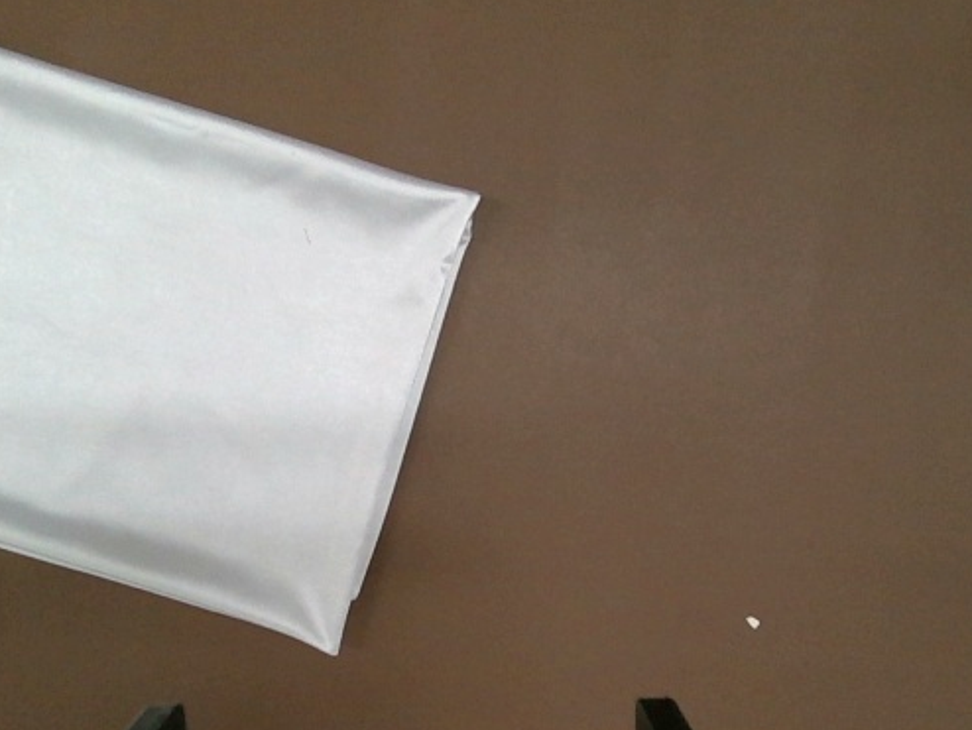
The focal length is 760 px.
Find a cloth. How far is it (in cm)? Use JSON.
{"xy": [107, 412], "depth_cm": 55.8}
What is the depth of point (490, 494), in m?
0.567
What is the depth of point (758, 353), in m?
0.557
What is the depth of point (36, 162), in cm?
54.4
